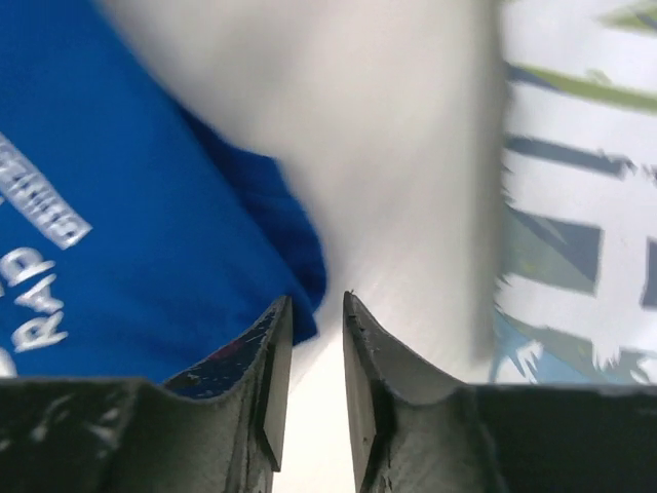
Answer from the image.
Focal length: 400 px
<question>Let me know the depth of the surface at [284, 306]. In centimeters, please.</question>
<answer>The depth is 12.9 cm.</answer>
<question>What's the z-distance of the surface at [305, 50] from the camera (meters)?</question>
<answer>Its depth is about 0.176 m.</answer>
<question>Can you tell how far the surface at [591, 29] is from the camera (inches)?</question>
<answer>It's about 5.7 in away.</answer>
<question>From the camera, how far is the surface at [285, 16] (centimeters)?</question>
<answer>Depth: 17.3 cm.</answer>
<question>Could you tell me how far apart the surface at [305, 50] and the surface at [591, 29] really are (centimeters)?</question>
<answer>roughly 11.1 cm</answer>
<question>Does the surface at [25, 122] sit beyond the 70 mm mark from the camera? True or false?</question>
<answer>True.</answer>
